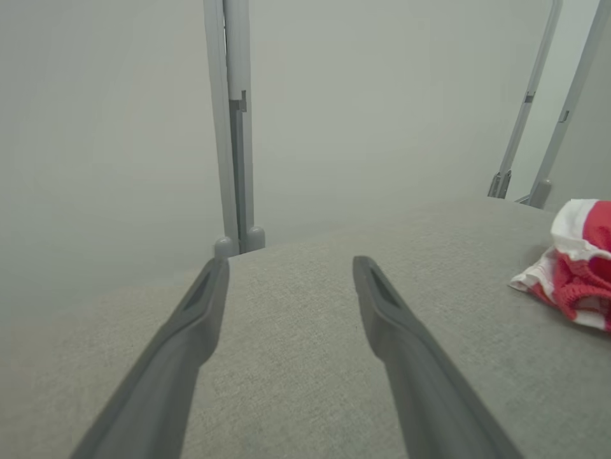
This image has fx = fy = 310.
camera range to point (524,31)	86 cm
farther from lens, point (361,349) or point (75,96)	point (75,96)
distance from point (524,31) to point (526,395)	105 cm
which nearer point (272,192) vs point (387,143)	point (272,192)
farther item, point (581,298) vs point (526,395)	point (581,298)
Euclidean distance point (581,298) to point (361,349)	17 cm
